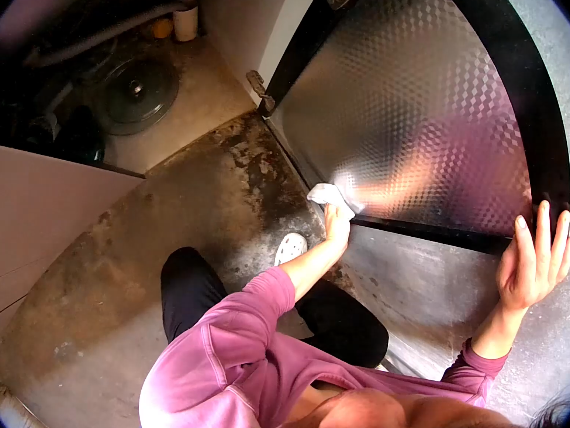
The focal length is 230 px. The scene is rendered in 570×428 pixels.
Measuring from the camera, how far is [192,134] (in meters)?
0.546

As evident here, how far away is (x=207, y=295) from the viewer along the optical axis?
502 millimetres

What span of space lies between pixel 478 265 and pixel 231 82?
2.322 feet

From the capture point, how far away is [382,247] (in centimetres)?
50.5

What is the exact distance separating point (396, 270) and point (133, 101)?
83.3 cm

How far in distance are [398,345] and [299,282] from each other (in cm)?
68.4

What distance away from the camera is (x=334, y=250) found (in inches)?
18.33

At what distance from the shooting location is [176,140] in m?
0.536

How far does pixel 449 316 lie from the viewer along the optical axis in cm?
36.0

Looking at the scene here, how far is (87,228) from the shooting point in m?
0.567

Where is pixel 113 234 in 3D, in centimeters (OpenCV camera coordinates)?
(-58.1, 6.6, 60.3)

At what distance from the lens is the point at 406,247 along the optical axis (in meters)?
0.421

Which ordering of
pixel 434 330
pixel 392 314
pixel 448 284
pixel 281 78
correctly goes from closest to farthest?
1. pixel 448 284
2. pixel 281 78
3. pixel 434 330
4. pixel 392 314

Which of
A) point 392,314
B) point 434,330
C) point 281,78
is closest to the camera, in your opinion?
point 281,78

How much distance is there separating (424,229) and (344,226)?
200 mm

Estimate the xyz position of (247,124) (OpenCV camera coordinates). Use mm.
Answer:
(-126, -302, 717)

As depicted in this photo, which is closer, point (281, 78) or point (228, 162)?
point (281, 78)

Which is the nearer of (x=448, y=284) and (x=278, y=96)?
(x=448, y=284)

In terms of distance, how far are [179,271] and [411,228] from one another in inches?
21.43

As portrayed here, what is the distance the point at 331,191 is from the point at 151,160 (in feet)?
1.581

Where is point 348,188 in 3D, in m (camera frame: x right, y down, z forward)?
(0.154, -0.061, 0.531)

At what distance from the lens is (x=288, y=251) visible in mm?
722
